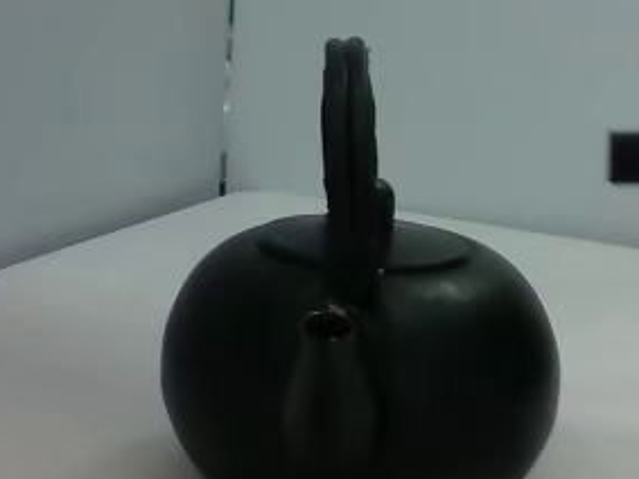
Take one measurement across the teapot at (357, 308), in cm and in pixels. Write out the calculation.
Real size ≈ 12.0 cm
Edge pixels: (233, 235), (552, 424)
Apparent size = √((552 - 233)² + (424 - 235)²) = 371 px
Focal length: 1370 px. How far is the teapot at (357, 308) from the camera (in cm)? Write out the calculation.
Distance = focal length · real size / apparent size = 1370 · 12.0 / 371 = 44.3 cm
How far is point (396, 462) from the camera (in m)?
0.420
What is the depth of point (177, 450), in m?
0.502
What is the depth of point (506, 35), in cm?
86.7
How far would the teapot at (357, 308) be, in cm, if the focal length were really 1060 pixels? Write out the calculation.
Distance = focal length · real size / apparent size = 1060 · 12.0 / 371 = 34.3 cm
